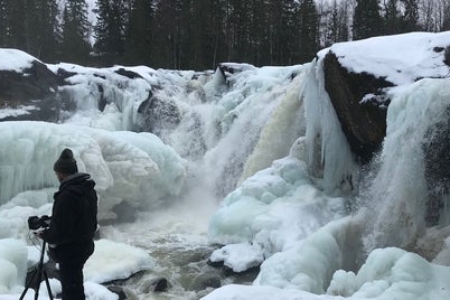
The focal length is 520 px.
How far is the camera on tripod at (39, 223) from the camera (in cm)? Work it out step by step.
Endpoints: (27, 223), (49, 221)
True size ≈ 15.6 cm
Size in the image = sqrt((49 - 27)^2 + (223 - 221)^2) = 22 px
Depth = focal length * true size / size in the image = 520 * 15.6 / 22 = 368.7 cm
